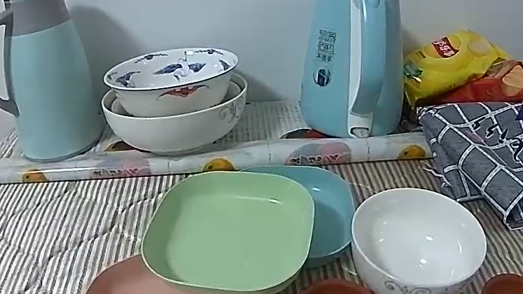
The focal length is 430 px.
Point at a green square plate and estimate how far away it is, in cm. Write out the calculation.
Position in the image: (225, 232)
Edge pixels: (147, 226), (310, 241)
Span in pixels = √((310 - 147)² + (241 - 226)²) = 164 px
True span ≈ 14.5 cm
Depth = focal length · true span / span in pixels = 430 · 14.5 / 164 = 38.0 cm
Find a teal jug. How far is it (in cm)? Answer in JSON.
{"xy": [353, 52], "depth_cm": 50.0}
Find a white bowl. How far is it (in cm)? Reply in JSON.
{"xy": [420, 245], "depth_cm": 39.8}
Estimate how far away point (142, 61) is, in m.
0.601
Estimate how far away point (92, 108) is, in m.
0.574
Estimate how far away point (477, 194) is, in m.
0.469
